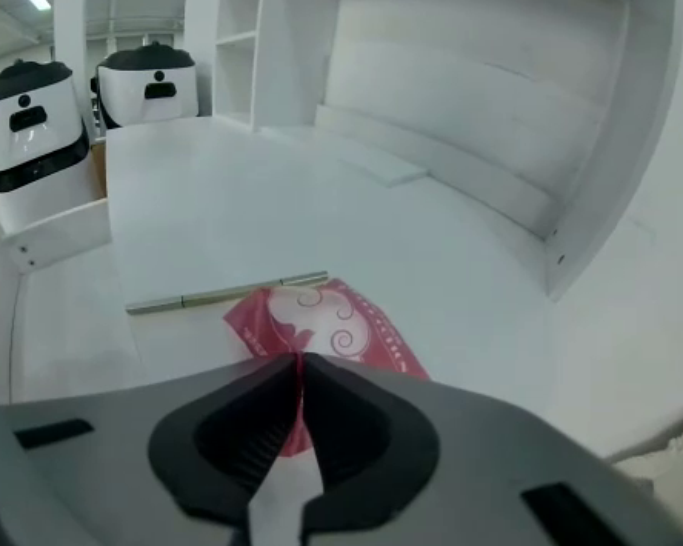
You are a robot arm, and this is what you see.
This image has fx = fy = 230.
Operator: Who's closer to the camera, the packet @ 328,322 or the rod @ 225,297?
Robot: packet
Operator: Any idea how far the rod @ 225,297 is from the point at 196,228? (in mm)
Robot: 98
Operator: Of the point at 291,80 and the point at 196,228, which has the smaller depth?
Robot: point at 196,228
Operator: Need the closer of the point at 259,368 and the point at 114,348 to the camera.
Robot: point at 259,368
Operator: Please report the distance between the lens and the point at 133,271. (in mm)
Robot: 146
